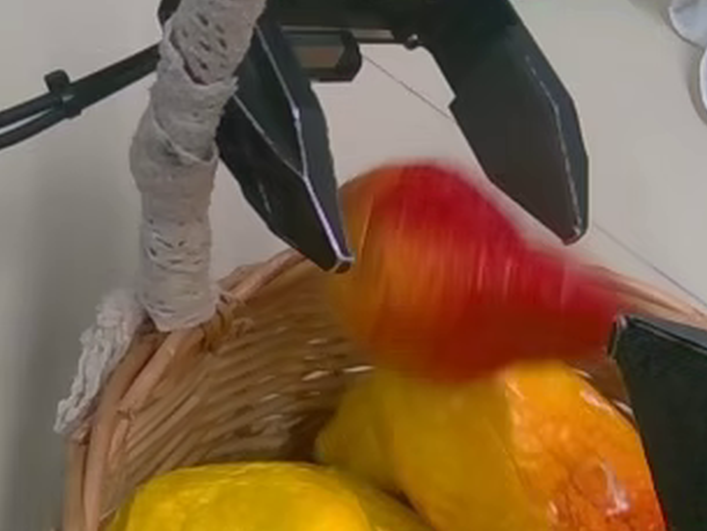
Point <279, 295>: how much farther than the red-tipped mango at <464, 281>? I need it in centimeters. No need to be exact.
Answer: 5
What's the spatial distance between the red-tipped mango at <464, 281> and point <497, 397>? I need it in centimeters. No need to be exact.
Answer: 4
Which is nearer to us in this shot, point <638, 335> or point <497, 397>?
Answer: point <638, 335>
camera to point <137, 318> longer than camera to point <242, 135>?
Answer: Yes.
